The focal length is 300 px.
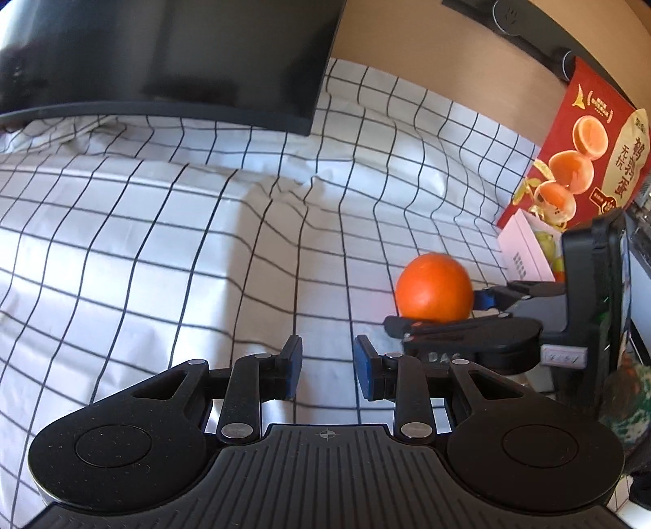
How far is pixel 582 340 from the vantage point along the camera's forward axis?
120mm

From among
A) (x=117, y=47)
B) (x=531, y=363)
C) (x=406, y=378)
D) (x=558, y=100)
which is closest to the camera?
(x=406, y=378)

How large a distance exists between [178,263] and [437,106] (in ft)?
1.374

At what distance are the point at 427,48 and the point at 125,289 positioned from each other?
18.47 inches

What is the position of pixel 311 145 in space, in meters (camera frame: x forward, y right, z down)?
(0.376, -0.019, -0.160)

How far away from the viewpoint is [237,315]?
0.215 m

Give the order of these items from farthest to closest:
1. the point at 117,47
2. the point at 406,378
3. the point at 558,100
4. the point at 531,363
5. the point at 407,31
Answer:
the point at 558,100, the point at 407,31, the point at 117,47, the point at 531,363, the point at 406,378

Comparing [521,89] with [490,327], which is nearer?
[490,327]

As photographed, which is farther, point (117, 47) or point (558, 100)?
point (558, 100)

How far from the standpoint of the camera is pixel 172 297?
7.90 inches

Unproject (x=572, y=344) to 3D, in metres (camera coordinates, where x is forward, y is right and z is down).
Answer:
(0.127, 0.141, 0.044)

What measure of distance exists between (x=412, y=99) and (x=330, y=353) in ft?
1.251

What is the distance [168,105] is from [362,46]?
10.62 inches

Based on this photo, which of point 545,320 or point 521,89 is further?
point 521,89

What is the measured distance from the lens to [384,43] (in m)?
0.336

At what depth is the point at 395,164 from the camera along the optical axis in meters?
0.399

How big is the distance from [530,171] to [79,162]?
0.636m

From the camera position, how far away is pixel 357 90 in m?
0.386

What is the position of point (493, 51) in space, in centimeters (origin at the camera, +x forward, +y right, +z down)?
(32.4, 25.8, -33.3)

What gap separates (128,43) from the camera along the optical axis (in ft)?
0.675

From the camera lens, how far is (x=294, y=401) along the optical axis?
0.193 metres

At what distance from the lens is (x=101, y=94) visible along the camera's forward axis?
0.769ft

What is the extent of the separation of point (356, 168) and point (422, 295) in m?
0.215
